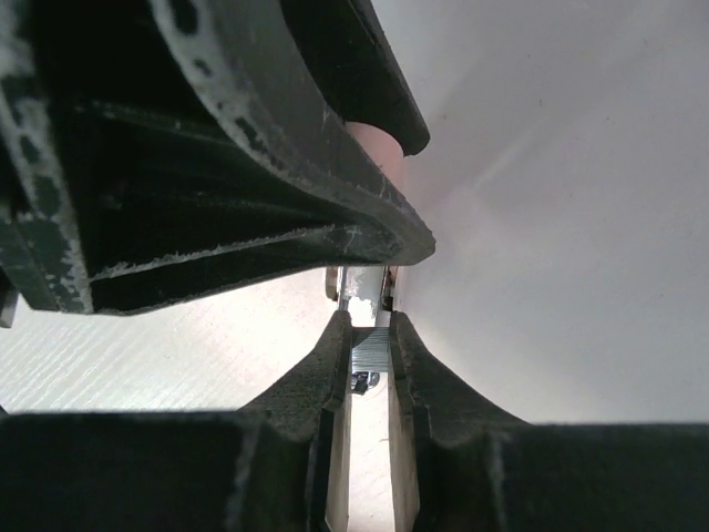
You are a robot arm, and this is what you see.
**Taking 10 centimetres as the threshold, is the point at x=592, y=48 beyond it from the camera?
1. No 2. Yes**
2. Yes

